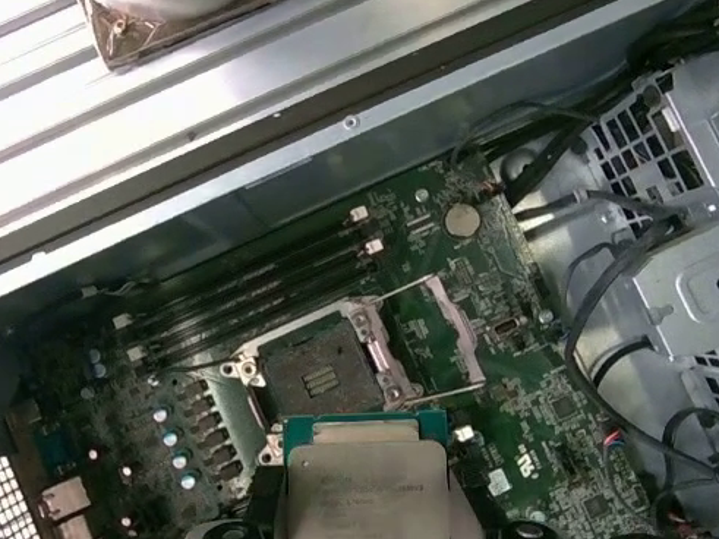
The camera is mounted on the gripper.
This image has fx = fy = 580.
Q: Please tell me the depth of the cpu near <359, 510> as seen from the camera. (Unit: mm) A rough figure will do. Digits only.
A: 154
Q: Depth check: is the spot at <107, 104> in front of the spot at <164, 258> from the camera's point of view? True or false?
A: False.
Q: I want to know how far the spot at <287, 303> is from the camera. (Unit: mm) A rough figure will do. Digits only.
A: 338
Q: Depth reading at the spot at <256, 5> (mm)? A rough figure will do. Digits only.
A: 372
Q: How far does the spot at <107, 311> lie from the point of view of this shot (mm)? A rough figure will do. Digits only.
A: 337
